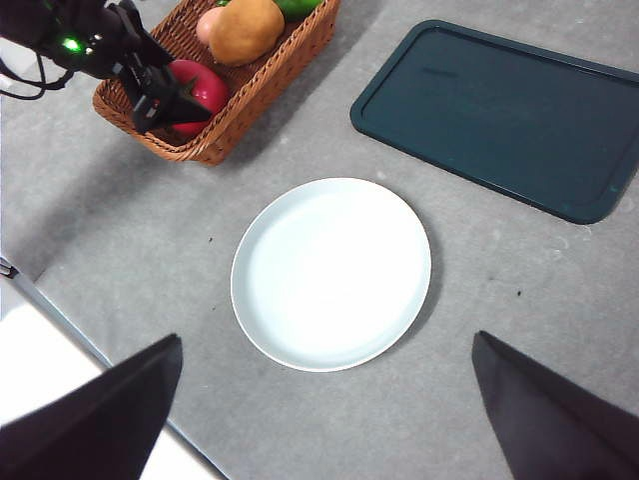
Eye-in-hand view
Q1. Out of the tomato at <207, 89> and pixel <57, 440>, which is closer in?
A1. pixel <57, 440>

Q2. Out of pixel <493, 244> and pixel <191, 127>, which is closer in?
A2. pixel <493, 244>

Q3. Out of pixel <441, 197> and pixel <29, 94>, which is closer in?
A3. pixel <441, 197>

